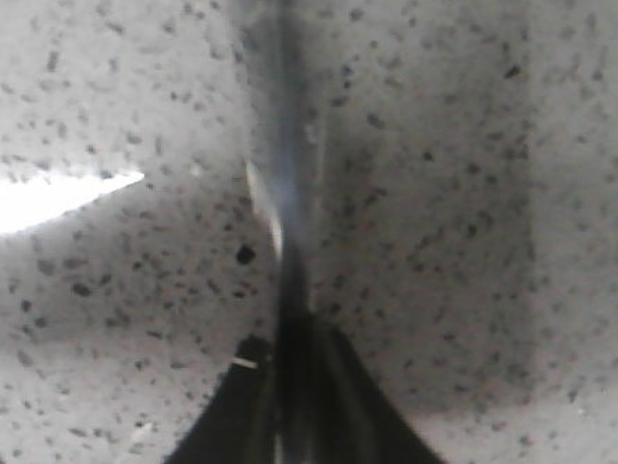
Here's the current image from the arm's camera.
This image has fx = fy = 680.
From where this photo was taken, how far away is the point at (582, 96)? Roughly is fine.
Maybe 5 in.
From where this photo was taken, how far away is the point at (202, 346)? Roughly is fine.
Maybe 5 in.
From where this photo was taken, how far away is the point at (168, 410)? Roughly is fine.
Maybe 5 in.
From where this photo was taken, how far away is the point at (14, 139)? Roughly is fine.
Maybe 4 in.
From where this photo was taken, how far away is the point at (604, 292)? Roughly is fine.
Maybe 5 in.
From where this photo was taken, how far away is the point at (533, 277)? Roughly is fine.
Maybe 5 in.
